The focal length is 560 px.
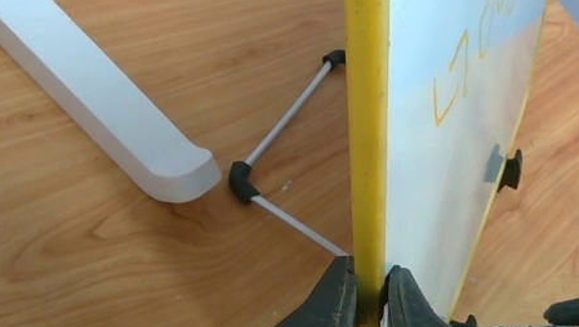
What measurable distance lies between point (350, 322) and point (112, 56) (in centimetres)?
26.8

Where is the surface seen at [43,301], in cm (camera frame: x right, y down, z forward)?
(-10.2, 5.9, 24.7)

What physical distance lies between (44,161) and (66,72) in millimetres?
44

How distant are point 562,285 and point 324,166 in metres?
0.209

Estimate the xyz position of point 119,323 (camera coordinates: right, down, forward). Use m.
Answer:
(-0.074, 0.071, 0.254)

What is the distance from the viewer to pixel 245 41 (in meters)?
0.383

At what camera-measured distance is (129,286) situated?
264 millimetres

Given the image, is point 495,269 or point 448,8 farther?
point 495,269

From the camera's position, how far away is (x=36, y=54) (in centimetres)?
28.9

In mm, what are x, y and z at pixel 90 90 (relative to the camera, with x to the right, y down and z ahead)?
(-94, -34, 290)

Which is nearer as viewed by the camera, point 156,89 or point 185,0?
point 156,89

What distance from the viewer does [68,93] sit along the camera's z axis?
0.946 feet

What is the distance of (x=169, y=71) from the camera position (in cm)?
34.2

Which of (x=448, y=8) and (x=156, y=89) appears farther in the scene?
(x=156, y=89)

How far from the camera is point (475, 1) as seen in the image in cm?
16.0

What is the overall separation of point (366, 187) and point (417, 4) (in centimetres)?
3.8

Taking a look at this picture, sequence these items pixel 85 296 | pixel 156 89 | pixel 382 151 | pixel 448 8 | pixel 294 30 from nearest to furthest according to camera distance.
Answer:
1. pixel 382 151
2. pixel 448 8
3. pixel 85 296
4. pixel 156 89
5. pixel 294 30

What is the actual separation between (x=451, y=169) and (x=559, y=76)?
17.71 inches

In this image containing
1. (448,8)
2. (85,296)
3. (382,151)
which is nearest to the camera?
(382,151)

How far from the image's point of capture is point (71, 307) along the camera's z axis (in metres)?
0.249

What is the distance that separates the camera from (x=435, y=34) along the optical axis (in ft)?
0.419

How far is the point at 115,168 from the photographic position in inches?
11.58

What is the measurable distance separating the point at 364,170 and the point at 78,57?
0.225m
